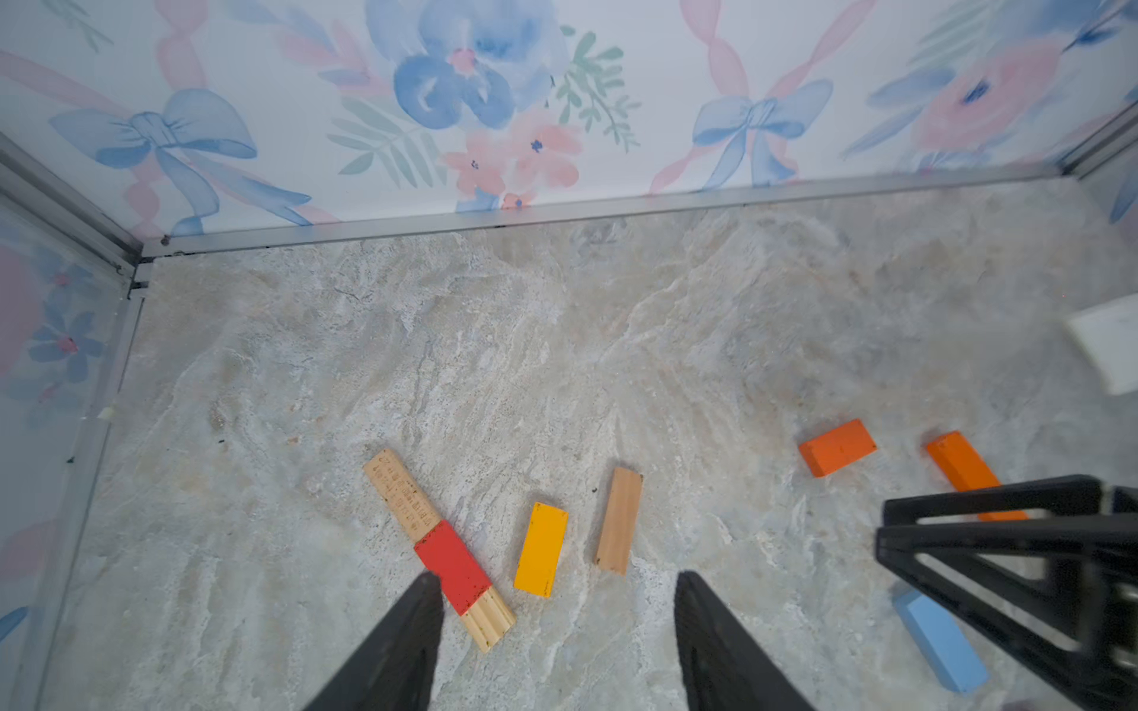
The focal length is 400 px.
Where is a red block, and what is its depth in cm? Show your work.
Location: (440, 549)
Edges: (427, 533), (476, 600)
Apparent size = sqrt((476 - 427)^2 + (600 - 533)^2) = 83 px
Real size: about 5.9 cm
Distance = focal length * real size / apparent size = 400 * 5.9 / 83 = 28.4 cm
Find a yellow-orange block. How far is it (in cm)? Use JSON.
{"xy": [958, 460], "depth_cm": 34.9}
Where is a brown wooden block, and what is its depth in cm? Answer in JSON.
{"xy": [618, 529], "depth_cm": 31.7}
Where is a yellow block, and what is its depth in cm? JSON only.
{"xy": [547, 519], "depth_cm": 31.5}
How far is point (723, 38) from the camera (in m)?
0.35
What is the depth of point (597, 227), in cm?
43.9
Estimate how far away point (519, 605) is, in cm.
30.7
